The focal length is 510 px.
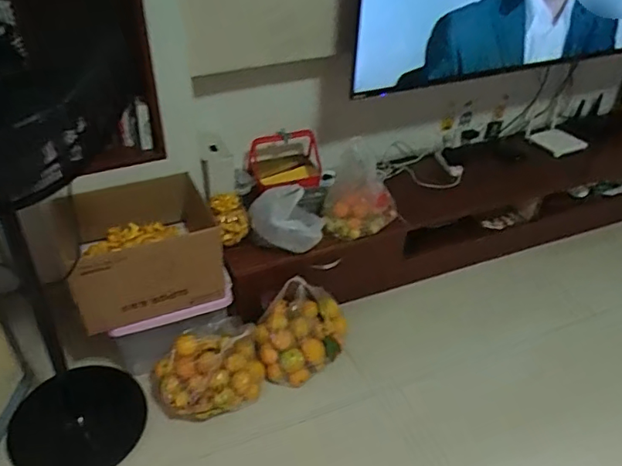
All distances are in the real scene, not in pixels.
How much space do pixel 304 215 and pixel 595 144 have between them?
1637mm

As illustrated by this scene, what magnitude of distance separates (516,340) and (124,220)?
1.327 metres

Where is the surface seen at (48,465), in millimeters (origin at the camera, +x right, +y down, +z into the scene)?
(-711, 630, 1303)

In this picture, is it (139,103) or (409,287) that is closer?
(139,103)

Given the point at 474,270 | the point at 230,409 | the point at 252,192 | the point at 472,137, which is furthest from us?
the point at 472,137

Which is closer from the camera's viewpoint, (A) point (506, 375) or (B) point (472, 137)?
(A) point (506, 375)

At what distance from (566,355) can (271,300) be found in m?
0.988

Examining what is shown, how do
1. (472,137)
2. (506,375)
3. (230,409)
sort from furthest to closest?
(472,137) > (506,375) > (230,409)

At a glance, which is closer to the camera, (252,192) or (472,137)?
(252,192)

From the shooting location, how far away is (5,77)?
842mm

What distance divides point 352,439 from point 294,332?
13.78 inches

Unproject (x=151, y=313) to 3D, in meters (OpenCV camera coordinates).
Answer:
(-0.447, 0.225, 1.399)

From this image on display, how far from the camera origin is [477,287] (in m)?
1.935

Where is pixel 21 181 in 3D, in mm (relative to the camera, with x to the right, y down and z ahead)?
(-518, -93, 885)

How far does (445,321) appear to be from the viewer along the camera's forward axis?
1749 mm

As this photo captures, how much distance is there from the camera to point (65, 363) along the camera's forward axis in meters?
1.560

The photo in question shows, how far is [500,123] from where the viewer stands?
2.405m

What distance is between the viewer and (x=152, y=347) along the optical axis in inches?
60.03

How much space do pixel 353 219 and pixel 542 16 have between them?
979mm

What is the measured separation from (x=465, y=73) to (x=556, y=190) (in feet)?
2.115

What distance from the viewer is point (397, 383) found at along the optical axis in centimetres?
153.0

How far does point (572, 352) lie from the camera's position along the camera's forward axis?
1764 millimetres

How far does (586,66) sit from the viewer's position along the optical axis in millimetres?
2361
